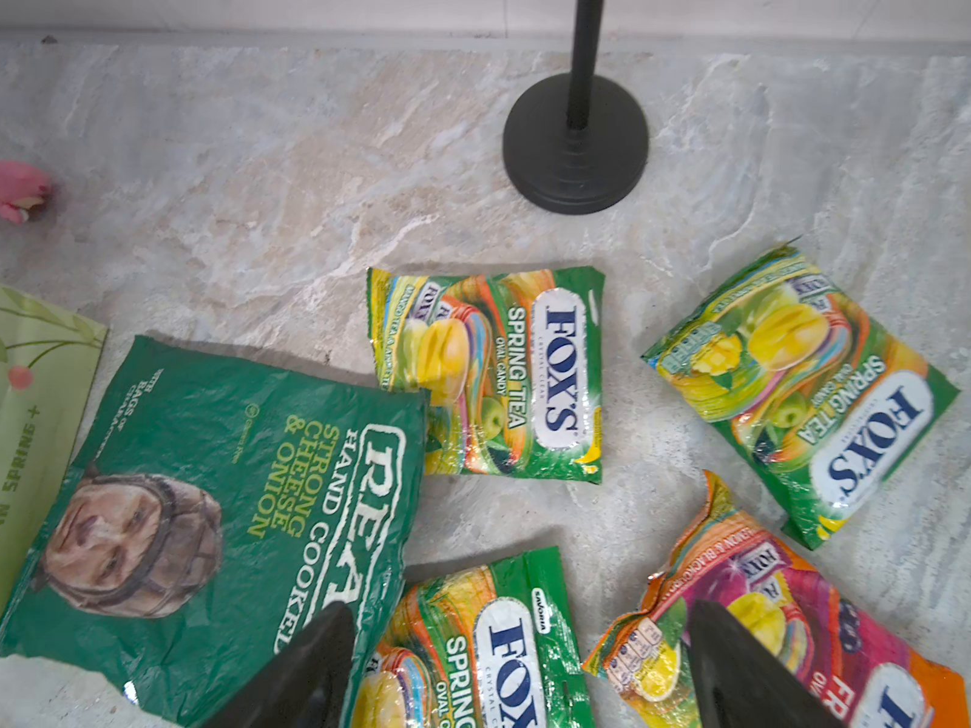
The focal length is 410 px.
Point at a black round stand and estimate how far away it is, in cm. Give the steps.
Location: (576, 145)
Edge pixels: (502, 136), (627, 91)
Apparent span = √((627 − 502)² + (136 − 91)²) = 133 px
Physical span ≈ 10.4 cm
Depth = focal length × physical span ÷ apparent span = 410 × 10.4 ÷ 133 = 32.1 cm
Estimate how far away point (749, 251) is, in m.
0.305
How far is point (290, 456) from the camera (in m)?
0.263
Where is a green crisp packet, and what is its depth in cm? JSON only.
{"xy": [221, 503], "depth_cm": 25.6}
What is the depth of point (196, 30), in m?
0.365
